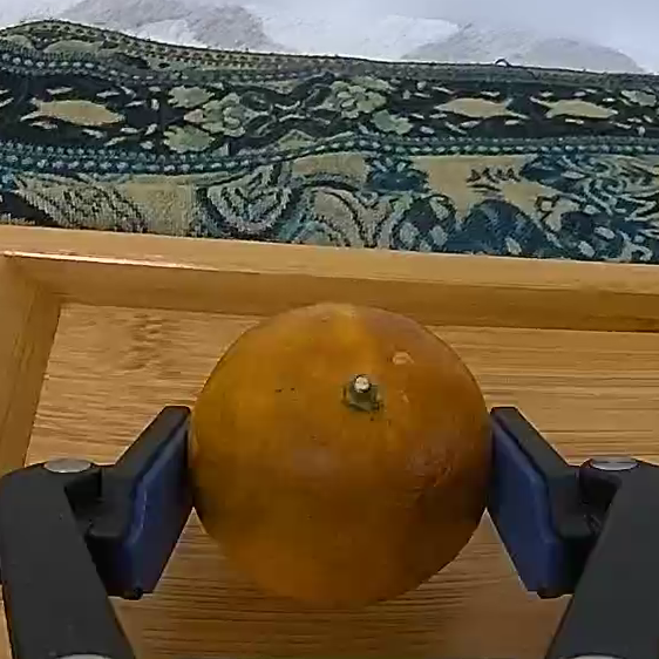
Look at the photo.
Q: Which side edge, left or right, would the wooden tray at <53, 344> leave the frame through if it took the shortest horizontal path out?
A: left
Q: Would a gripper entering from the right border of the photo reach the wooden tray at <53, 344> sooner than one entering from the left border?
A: no
